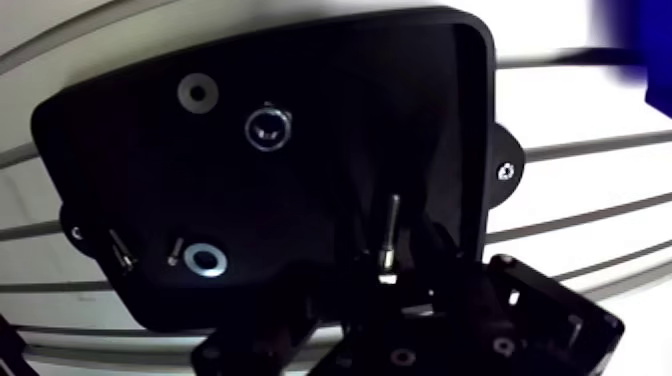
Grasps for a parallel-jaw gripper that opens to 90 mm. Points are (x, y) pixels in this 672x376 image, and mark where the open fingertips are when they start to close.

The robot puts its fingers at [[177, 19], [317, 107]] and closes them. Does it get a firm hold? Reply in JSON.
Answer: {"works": false, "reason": "slips"}

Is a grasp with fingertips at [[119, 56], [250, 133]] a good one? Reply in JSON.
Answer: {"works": false, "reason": "finger_hits_object"}

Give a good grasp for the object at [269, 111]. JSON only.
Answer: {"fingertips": [[222, 109], [316, 137]]}

